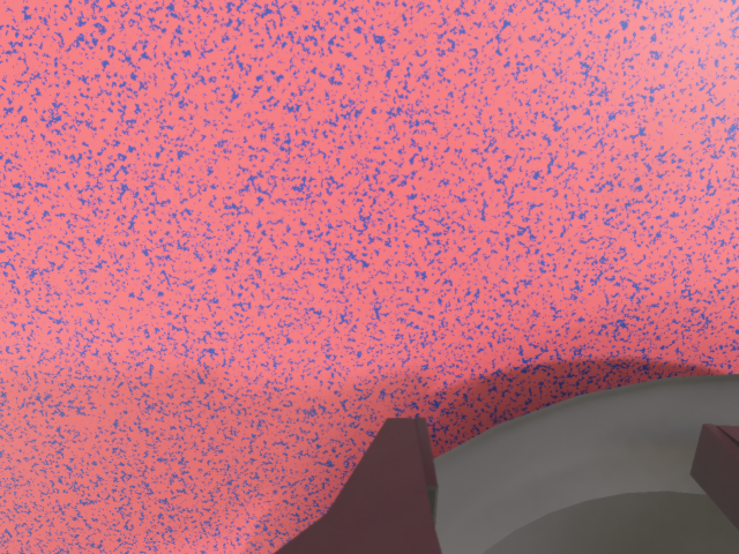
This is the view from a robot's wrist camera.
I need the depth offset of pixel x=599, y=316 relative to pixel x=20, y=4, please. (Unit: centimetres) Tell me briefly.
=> 2.8 centimeters.
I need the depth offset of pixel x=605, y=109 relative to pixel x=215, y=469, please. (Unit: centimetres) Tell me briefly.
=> -3.6 centimeters.
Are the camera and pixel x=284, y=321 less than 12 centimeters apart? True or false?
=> False.
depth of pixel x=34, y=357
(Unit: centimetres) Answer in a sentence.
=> It's roughly 16.3 centimeters from the lens.
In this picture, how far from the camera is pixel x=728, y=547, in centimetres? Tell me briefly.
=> Somewhere near 18.4 centimeters.
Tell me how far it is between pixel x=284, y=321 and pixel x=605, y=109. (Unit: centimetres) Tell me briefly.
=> roughly 10.9 centimeters
